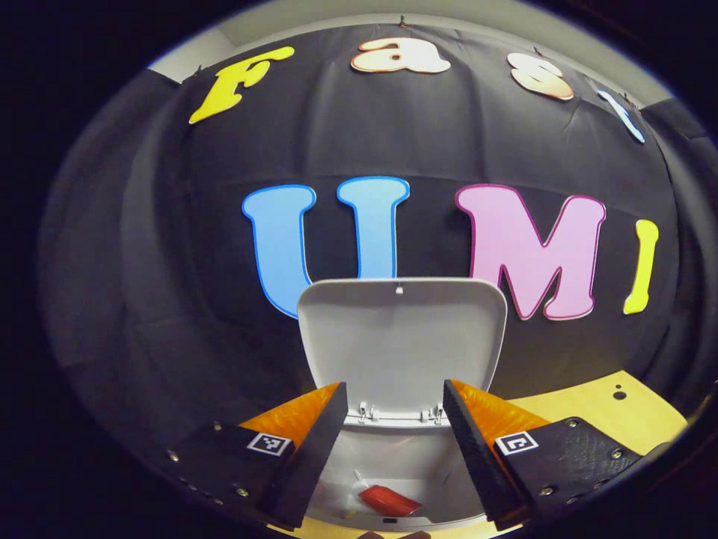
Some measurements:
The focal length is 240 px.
Estimate depth: the spot at pixel x=355, y=103. Measure in inches.
15.6 inches.
Measured from the camera, is the spot at pixel x=505, y=375 farther than the spot at pixel x=530, y=212? Return a boolean.
True
So how far away from us is the spot at pixel x=321, y=189 in this picture in inches?
17.1 inches.
